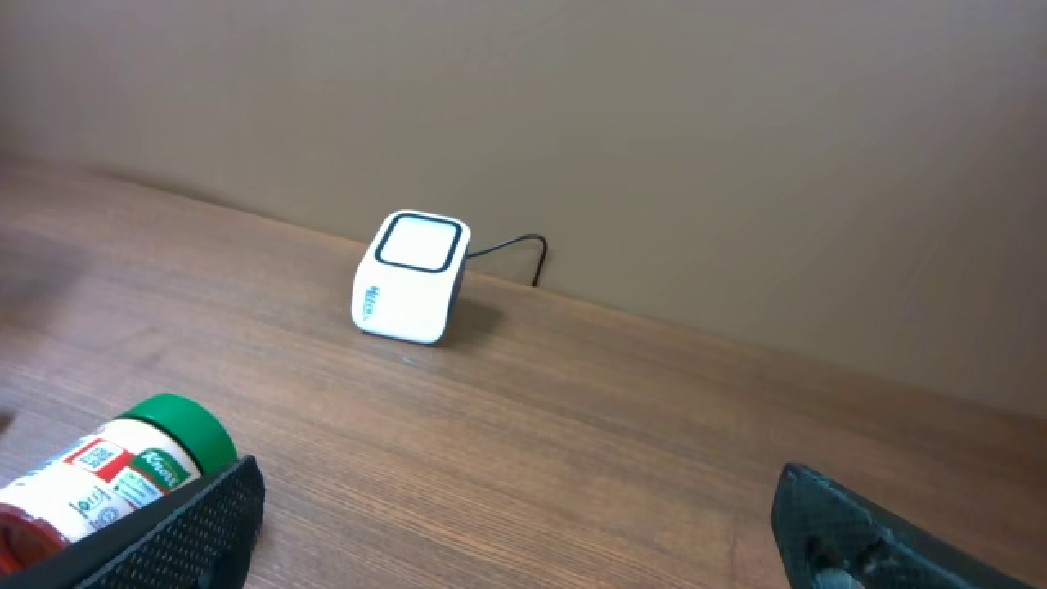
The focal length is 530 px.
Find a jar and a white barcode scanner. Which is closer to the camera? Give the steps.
Jar: pixel (161, 447), depth ~ 25.6 cm
White barcode scanner: pixel (413, 264), depth ~ 49.6 cm
Depths: 25.6 < 49.6
Closer: jar
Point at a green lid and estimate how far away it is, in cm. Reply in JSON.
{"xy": [169, 411], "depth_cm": 27.4}
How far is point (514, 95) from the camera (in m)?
0.581
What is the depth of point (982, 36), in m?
0.454
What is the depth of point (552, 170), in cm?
60.1
